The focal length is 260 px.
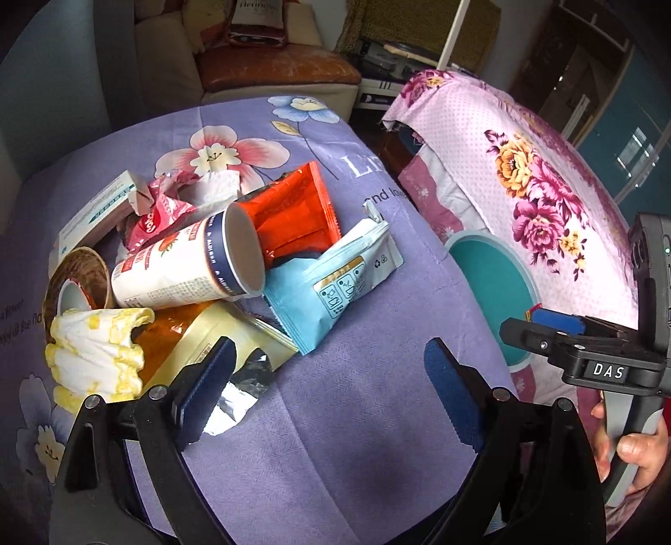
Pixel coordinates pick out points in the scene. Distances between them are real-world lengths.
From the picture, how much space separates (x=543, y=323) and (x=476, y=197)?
44.2 cm

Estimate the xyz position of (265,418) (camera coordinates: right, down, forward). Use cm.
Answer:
(-4.4, 10.1, 15.5)

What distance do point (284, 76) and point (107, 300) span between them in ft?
3.060

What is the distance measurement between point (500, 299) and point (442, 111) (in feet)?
1.563

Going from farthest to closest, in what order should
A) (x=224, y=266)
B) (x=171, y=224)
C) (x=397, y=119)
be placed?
(x=397, y=119), (x=171, y=224), (x=224, y=266)

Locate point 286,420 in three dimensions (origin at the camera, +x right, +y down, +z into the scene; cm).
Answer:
(-2.9, 10.3, 15.7)

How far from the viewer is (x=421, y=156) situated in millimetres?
653

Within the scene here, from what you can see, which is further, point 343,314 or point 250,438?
point 343,314

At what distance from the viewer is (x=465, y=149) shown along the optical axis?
496 mm

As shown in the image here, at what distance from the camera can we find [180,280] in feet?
0.425

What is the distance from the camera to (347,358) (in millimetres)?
186

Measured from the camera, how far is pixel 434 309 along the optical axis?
225mm

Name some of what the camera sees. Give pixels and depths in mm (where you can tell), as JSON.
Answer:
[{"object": "small box", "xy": [97, 209]}, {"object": "tape roll", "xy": [75, 276]}, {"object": "pink wrapper", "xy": [159, 214], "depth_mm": 179}, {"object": "red-orange wrapper", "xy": [293, 218], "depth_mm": 199}, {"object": "sofa", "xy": [268, 71], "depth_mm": 689}, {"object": "blue-grey pouch", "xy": [335, 281], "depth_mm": 183}]

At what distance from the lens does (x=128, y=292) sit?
5.31 inches

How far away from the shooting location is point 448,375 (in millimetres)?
86

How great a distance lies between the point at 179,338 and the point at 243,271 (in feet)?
0.253

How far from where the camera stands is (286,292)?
0.182 m

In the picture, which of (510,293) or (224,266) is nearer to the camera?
(224,266)
